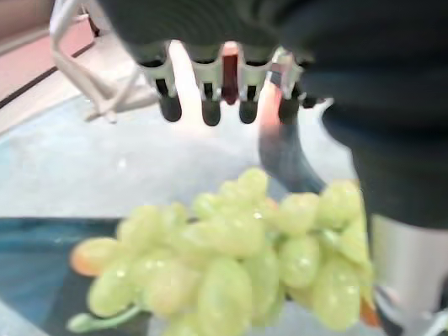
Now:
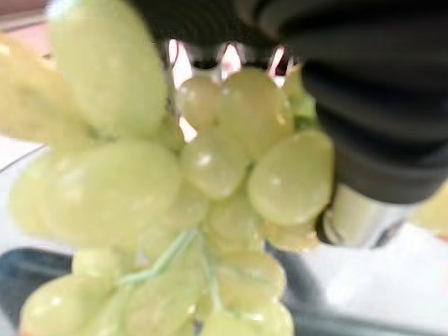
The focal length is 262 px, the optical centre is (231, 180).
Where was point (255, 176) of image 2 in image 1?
moved
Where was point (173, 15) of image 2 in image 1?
on the gripper
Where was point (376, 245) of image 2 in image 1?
on the gripper
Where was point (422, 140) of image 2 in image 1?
on the gripper
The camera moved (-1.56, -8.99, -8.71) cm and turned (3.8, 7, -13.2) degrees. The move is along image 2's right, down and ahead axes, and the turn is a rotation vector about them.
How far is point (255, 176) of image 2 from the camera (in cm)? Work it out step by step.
Same point in image 1: it moved, so can't triangulate
Estimated depth ≈ 7.8 cm
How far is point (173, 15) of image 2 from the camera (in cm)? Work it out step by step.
Same point in image 1: it moves with the camera, so can't triangulate
Estimated depth ≈ 6.3 cm
